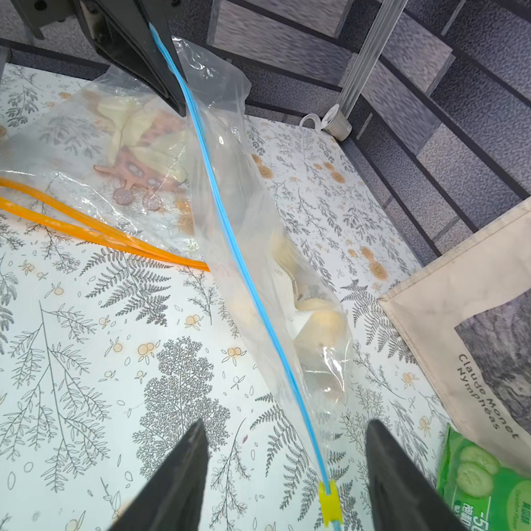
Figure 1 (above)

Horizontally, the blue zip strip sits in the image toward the left.
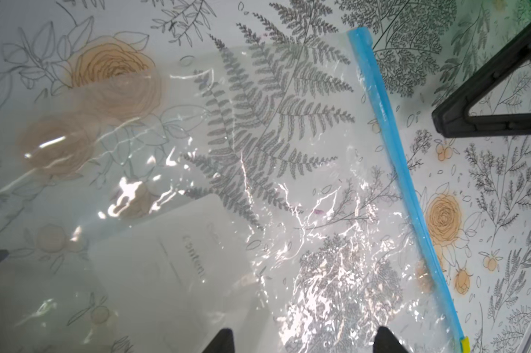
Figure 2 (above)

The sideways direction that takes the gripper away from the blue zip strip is left.
